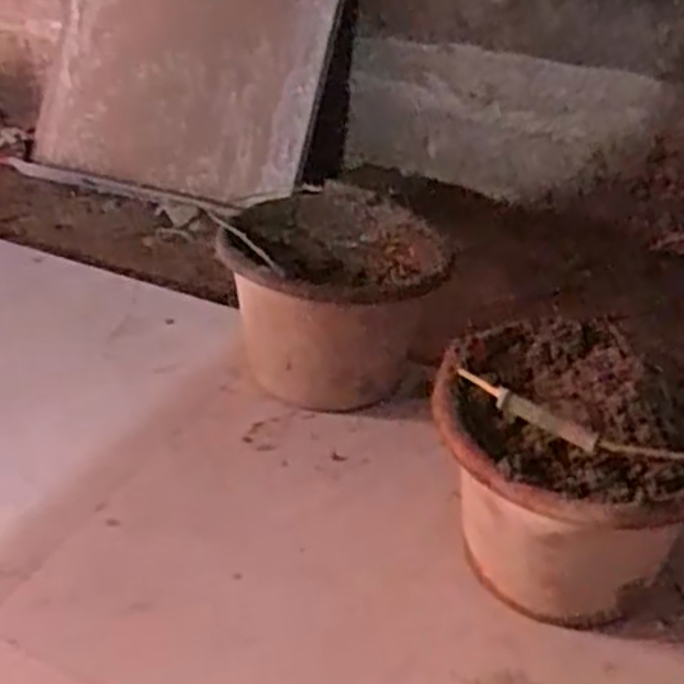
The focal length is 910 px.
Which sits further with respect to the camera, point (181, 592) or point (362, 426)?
point (362, 426)

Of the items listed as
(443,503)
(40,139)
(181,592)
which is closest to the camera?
(181,592)

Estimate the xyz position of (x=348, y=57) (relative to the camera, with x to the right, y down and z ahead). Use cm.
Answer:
(1.2, -50.8, 158.9)

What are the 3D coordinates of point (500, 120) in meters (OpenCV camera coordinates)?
(0.280, -0.390, 1.580)

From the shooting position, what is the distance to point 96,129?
1736 millimetres

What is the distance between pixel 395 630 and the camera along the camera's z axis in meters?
0.820

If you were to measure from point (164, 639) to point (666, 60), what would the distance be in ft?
3.643

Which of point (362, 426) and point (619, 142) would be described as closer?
point (362, 426)

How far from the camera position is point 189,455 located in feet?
3.314

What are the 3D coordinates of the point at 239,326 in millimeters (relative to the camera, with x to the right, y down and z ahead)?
(-138, -22, 1220)

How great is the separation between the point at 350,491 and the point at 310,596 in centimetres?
14.5

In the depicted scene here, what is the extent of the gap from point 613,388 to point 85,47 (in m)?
1.404

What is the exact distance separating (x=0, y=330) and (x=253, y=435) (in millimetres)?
411

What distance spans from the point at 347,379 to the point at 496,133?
0.737 m

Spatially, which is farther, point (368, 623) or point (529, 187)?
point (529, 187)

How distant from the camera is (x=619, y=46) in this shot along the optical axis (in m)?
1.403

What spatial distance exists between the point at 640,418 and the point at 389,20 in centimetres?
99.2

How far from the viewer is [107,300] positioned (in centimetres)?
128.6

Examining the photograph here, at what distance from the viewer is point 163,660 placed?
781mm

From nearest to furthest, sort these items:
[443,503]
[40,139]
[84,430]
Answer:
[443,503]
[84,430]
[40,139]

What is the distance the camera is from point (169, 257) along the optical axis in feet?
4.932

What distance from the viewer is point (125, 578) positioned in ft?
2.777

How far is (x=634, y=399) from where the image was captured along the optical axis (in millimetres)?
755
